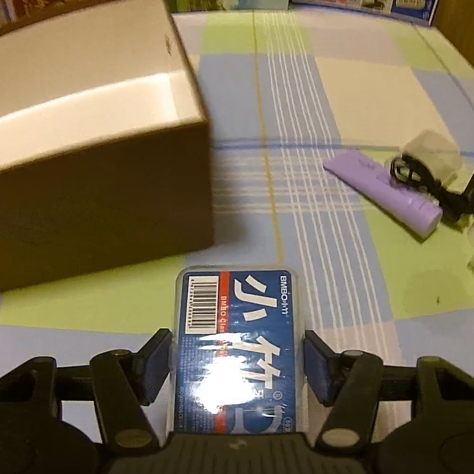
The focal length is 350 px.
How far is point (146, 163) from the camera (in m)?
0.169
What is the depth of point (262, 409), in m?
0.122
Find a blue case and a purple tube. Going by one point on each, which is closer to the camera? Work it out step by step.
Blue case: at (237, 364), depth ~ 13.1 cm
Purple tube: at (366, 176), depth ~ 27.9 cm
Depths: 13.1 < 27.9
Closer to the camera: blue case
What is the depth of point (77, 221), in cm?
18.9
